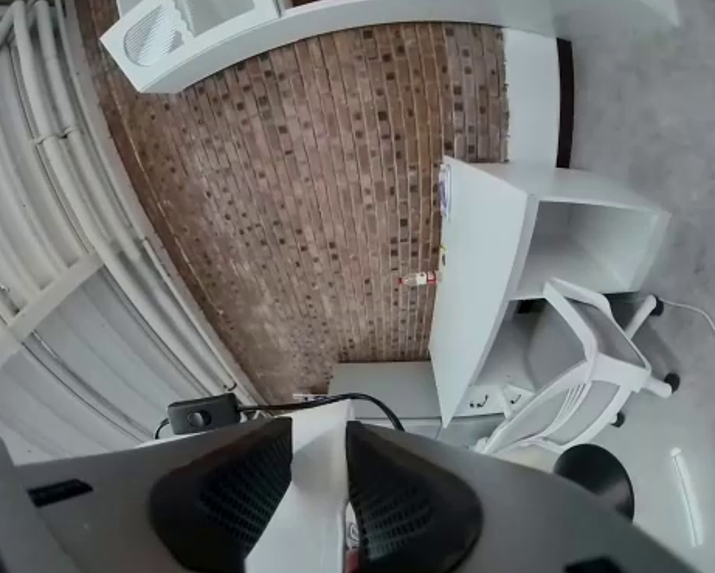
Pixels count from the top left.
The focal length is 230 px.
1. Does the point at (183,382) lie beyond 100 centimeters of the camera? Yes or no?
Yes.
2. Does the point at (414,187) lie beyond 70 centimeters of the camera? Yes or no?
Yes.
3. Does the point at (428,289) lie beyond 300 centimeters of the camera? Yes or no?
No.
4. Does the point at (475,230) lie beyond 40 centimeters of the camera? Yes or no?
Yes.
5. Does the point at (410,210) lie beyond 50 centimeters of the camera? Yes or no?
Yes.
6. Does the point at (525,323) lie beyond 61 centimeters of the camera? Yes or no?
Yes.
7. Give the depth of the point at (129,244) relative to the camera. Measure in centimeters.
99 centimeters.
